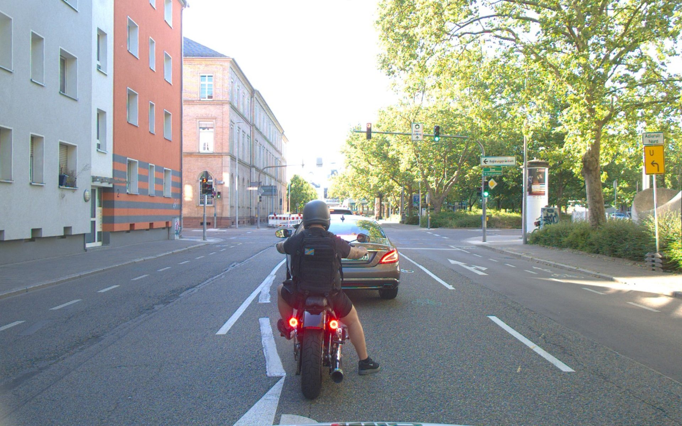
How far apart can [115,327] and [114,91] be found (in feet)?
53.0

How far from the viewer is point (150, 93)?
1022 inches

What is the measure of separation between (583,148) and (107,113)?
18874 mm

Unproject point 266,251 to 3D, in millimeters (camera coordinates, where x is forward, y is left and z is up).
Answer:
(22621, 3148, -1564)

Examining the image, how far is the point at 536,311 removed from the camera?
29.8 ft

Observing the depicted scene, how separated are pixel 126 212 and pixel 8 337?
1651 centimetres

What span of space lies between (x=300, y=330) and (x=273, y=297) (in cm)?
509

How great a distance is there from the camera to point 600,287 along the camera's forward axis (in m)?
12.5

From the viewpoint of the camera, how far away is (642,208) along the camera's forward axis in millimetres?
18175

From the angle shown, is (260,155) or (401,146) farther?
(260,155)

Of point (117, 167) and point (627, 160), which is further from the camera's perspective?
point (627, 160)

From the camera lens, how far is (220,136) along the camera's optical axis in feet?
158

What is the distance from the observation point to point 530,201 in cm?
3226

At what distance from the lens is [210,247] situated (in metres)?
25.4

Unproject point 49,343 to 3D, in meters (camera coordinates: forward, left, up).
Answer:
(6.86, 3.55, -1.53)

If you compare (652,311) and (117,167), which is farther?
(117,167)

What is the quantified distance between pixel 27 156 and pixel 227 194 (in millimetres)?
32566

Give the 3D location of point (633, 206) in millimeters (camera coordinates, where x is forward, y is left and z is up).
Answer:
(18363, -9171, 105)

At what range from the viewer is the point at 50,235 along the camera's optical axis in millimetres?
16861

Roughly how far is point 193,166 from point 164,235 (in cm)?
2019

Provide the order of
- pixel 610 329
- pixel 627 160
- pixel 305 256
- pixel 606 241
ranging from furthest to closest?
pixel 627 160 → pixel 606 241 → pixel 610 329 → pixel 305 256

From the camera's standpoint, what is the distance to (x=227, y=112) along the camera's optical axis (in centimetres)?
4812

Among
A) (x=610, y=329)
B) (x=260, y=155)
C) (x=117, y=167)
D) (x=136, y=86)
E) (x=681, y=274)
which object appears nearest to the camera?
(x=610, y=329)
